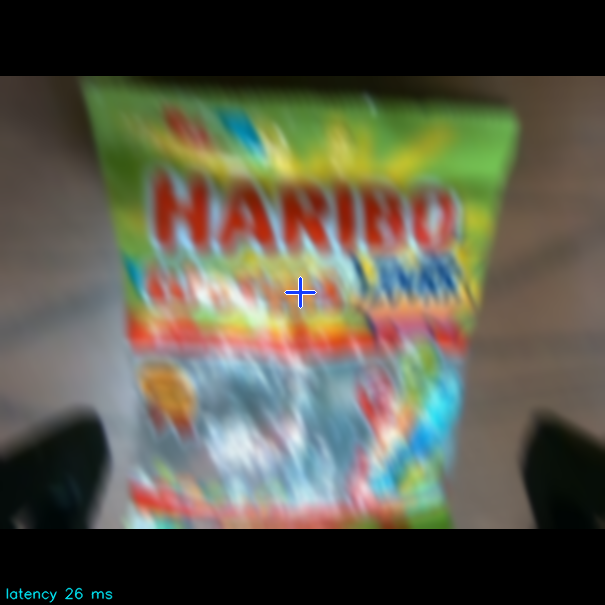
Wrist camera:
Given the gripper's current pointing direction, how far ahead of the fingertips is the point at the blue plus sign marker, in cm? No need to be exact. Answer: About 6 centimetres
